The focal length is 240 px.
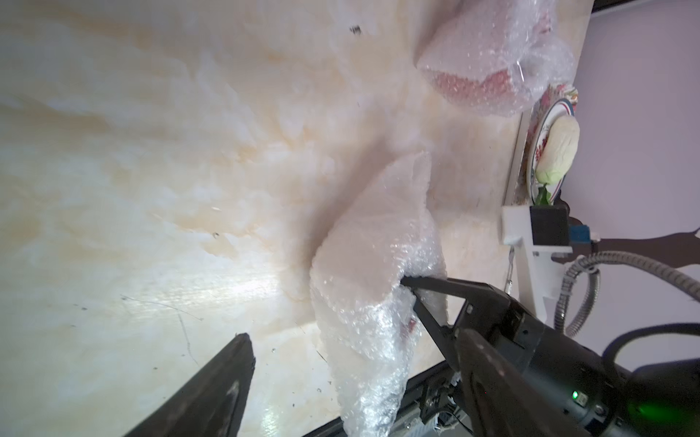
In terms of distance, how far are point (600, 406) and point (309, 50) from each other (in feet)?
1.04

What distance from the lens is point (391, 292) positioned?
173 millimetres

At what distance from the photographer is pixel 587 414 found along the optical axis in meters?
0.16

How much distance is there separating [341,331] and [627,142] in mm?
733

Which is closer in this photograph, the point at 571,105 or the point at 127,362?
the point at 127,362

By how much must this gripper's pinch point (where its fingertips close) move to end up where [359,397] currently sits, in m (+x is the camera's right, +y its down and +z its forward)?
(0.006, 0.082, 0.092)

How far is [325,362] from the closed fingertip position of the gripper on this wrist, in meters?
0.22

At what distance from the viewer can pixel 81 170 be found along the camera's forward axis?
141mm

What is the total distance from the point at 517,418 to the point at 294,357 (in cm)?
23.3

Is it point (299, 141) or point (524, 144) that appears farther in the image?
point (524, 144)

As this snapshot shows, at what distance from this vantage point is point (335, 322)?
7.19 inches

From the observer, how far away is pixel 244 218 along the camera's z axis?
0.647 ft

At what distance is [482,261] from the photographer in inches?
17.62

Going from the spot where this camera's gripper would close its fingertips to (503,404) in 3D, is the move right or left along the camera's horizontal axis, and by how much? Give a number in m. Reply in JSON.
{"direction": "right", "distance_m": 0.044}

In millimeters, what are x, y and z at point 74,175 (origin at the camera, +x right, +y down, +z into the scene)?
(-158, -20, 140)

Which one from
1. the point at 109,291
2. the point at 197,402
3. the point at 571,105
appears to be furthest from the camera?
the point at 571,105

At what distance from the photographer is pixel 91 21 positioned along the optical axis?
0.432 ft

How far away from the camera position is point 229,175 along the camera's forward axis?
0.18 m

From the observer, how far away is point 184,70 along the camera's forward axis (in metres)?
0.16

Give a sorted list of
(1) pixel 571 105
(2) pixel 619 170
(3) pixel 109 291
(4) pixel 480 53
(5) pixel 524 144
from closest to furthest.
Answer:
(3) pixel 109 291 < (4) pixel 480 53 < (5) pixel 524 144 < (1) pixel 571 105 < (2) pixel 619 170

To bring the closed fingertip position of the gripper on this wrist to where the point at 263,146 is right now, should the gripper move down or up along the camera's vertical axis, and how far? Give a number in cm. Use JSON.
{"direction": "up", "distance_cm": 10.0}

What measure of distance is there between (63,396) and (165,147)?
16.3 centimetres

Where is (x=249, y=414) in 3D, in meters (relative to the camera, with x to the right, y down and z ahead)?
(-0.098, 0.183, 0.236)

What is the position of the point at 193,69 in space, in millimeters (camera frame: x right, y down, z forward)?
(-103, -88, 160)

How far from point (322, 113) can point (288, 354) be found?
8.75 inches

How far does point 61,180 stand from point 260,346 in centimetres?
18.0

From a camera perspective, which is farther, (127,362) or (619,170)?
(619,170)
